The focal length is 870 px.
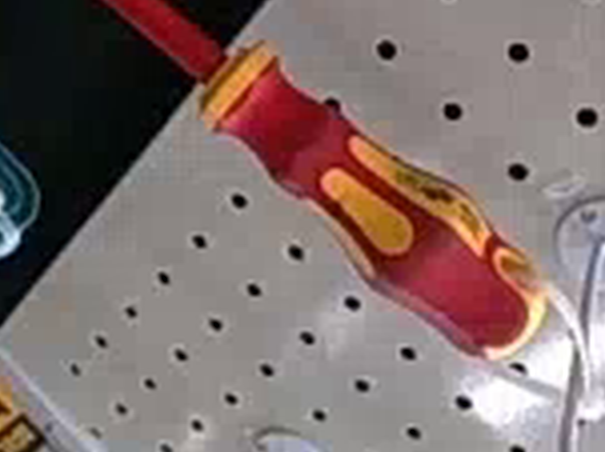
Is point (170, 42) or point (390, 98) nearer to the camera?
point (170, 42)

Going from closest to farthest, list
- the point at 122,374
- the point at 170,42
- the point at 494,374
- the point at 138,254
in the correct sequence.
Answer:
the point at 170,42 < the point at 494,374 < the point at 138,254 < the point at 122,374

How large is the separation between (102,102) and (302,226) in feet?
0.50

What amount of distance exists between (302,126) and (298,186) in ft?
0.05

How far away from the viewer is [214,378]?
0.41 m

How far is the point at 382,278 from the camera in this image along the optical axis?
217 mm

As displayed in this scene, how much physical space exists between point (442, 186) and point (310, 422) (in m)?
0.21

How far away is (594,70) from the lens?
27.0 cm

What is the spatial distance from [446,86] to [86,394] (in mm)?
270

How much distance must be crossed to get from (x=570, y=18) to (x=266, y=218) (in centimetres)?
14.3

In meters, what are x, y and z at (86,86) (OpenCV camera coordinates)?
(-0.112, -0.073, 0.441)

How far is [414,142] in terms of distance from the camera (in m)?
0.31

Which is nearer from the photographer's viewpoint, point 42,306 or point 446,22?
point 446,22

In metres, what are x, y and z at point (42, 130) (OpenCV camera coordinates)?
(-0.143, -0.053, 0.469)

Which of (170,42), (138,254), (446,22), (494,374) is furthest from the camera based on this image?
(138,254)

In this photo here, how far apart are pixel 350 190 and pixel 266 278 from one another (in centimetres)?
16.4

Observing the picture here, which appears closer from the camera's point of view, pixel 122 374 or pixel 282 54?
pixel 282 54

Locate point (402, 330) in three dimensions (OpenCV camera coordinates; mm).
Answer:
(40, 41, 354)

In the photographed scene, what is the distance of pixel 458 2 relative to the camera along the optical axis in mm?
274

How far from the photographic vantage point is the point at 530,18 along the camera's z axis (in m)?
0.27

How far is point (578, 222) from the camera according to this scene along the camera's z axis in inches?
11.73

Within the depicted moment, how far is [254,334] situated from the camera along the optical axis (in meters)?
0.39

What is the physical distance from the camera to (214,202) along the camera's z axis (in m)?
0.36
